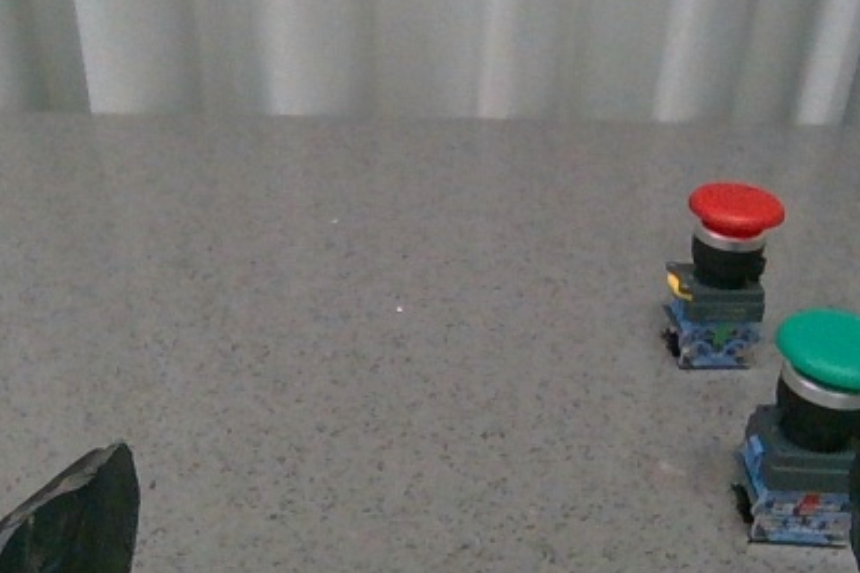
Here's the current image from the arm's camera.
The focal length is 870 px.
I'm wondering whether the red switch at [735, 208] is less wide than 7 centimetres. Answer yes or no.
yes
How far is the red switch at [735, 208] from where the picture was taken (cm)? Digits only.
35.3
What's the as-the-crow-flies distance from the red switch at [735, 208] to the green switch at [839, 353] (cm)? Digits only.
10.2
